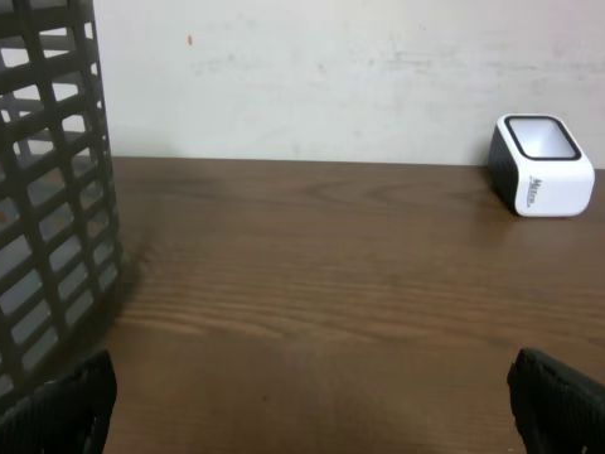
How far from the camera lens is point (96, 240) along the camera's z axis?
28.3 centimetres

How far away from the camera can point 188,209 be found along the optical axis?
1.629 ft

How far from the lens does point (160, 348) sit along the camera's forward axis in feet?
1.034

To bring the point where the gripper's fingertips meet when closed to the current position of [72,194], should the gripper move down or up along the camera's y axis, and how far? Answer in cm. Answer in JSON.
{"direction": "up", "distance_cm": 5.3}

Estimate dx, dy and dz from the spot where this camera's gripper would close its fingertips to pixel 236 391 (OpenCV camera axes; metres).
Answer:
(-0.046, 0.079, 0.187)

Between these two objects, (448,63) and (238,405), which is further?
(448,63)

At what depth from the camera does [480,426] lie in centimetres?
25.6

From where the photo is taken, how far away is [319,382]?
28.7cm

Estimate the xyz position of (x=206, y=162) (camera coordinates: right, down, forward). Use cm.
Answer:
(-14.5, -9.8, 62.1)

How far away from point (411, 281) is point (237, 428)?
201mm

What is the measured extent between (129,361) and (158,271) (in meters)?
0.106

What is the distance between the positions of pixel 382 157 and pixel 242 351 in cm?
38.9

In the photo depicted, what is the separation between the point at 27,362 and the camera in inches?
9.44

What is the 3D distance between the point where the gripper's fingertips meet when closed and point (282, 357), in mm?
221

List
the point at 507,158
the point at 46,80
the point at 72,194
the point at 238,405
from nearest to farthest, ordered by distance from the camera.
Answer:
the point at 46,80 < the point at 72,194 < the point at 238,405 < the point at 507,158

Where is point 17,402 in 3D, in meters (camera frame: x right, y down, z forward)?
(-0.047, 0.029, 0.067)

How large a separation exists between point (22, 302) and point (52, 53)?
149 millimetres

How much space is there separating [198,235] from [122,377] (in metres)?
0.186

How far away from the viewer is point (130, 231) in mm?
456

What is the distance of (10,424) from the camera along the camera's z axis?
6.4cm

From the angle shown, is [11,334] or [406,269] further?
[406,269]

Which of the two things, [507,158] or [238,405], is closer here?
[238,405]

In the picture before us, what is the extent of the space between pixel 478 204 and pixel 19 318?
467 mm

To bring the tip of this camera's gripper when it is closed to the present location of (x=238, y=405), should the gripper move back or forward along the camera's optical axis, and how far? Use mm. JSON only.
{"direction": "forward", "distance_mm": 178}

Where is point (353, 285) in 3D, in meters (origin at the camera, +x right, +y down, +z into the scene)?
(0.047, 0.054, 0.374)

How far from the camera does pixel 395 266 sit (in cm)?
39.7

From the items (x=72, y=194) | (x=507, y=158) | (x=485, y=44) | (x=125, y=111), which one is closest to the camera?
(x=72, y=194)
